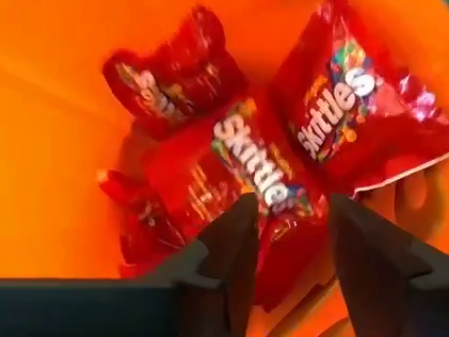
Relative to the gripper, how far over to the left or right is the orange bucket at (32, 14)? Left 92 mm.
Distance from the jaw tips to the orange bucket along the approach axis? About 32 mm.
pointing at the red packet at (373, 131): required horizontal and vertical move Right 30 mm; up 18 mm.
Hand frame: the orange bucket's up/down offset from the tool axis? Up 59 mm.
